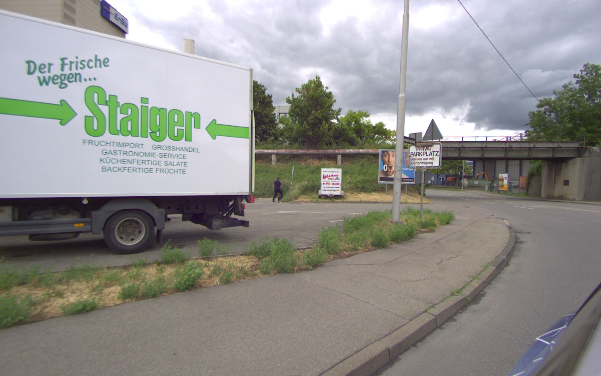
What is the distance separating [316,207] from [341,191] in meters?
7.17

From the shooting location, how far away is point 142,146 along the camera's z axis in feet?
17.9

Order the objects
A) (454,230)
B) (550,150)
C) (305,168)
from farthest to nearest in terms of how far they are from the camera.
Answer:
(550,150)
(305,168)
(454,230)

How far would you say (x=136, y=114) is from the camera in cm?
540

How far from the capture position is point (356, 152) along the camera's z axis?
1279 inches

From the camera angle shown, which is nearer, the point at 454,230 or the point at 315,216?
the point at 454,230

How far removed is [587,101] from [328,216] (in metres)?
45.4

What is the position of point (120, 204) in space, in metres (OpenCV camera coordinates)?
(-3.02, 0.32, 5.32)

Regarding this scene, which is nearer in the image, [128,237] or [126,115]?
[126,115]

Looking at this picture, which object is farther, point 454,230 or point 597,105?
point 597,105

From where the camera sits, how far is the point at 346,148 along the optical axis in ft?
106

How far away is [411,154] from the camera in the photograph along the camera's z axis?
12014 mm

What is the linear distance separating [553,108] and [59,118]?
5096 centimetres

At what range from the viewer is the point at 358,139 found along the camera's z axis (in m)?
42.1

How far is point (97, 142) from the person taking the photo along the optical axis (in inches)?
200

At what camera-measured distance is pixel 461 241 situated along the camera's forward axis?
770cm

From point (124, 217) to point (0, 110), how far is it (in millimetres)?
2223

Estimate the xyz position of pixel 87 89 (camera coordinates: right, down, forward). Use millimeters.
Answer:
(-3358, -1470, 4995)

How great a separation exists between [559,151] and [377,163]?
2046cm

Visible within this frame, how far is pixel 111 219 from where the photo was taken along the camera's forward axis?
5.31 metres

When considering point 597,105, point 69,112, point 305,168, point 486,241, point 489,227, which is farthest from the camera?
point 597,105

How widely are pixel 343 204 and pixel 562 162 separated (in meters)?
32.1

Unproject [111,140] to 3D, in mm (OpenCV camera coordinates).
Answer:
(-3100, -712, 5198)
